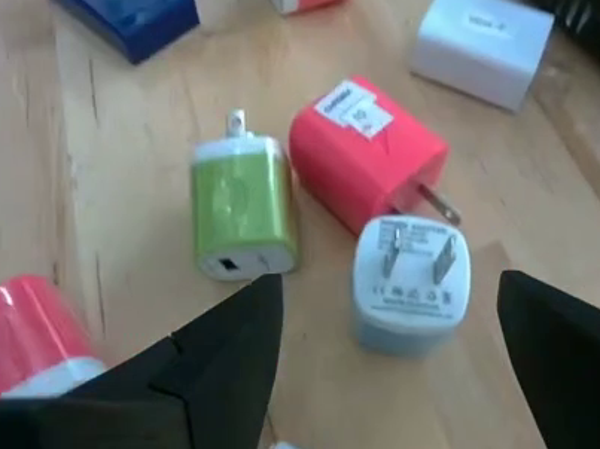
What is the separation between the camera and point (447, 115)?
0.604ft

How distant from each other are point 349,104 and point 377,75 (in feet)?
0.188

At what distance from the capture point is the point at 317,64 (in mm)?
198

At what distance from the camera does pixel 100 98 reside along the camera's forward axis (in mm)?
193

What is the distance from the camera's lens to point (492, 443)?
13.2 cm

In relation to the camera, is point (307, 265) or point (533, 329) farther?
point (307, 265)

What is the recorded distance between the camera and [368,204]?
0.142 metres

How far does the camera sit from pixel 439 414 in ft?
0.446

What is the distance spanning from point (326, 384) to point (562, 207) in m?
0.104

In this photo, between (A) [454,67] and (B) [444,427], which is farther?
(A) [454,67]

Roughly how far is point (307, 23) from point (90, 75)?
90 millimetres

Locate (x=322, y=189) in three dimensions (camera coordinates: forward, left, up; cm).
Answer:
(15.6, -0.8, 1.1)

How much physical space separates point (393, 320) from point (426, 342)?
0.056ft

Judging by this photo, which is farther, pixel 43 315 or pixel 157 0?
pixel 157 0

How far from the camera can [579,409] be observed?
0.071 m

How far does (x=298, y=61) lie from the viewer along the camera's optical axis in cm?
19.9

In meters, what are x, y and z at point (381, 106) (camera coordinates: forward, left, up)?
(0.145, -0.025, 0.036)

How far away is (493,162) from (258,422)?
0.130 m

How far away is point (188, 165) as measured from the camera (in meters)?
0.178

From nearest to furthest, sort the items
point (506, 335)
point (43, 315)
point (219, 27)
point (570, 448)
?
point (570, 448) → point (506, 335) → point (43, 315) → point (219, 27)

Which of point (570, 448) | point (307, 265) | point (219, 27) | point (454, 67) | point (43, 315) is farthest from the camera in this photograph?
point (219, 27)

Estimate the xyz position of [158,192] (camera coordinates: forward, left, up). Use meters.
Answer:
(0.173, 0.048, 0.011)

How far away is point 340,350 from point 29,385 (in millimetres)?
79
